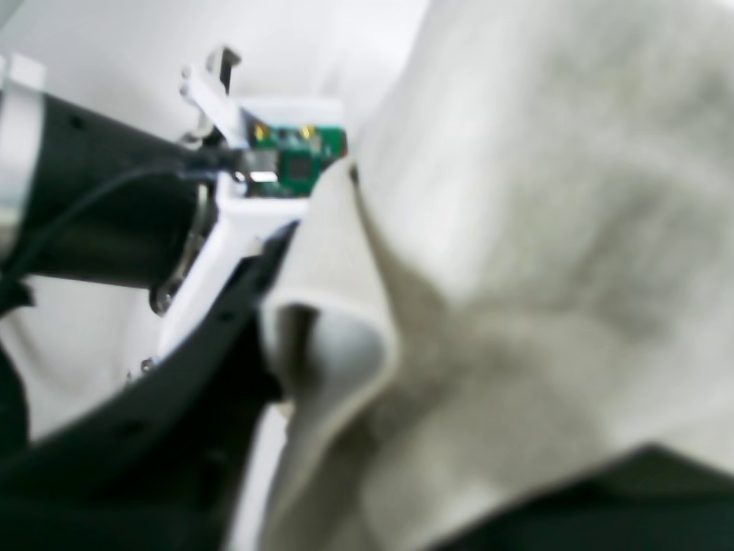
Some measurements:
<question>What's the depth to the spot at column 279, row 31?
a: 150 mm b: 496 mm c: 273 mm d: 83 mm</question>
<answer>c</answer>
<question>Depth ordering question: the spot at column 29, row 324 in front of the spot at column 401, row 49 relative to the camera?
a: Yes b: No</question>
<answer>b</answer>
<question>farther from camera: the spot at column 278, row 88 or the spot at column 89, row 68?
a: the spot at column 278, row 88 b: the spot at column 89, row 68</question>
<answer>b</answer>
<question>Distance of the spot at column 143, row 345 from camera < 400 mm?
a: Yes b: No</question>
<answer>a</answer>
<question>How far is the spot at column 104, row 66 from where the picture was taken?
a: 312 mm b: 475 mm</question>
<answer>a</answer>
